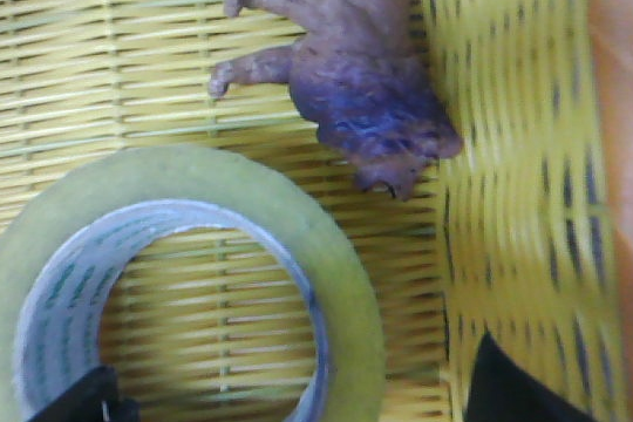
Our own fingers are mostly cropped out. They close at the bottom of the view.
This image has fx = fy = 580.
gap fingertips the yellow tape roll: 0.08 meters.
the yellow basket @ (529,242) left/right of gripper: Right.
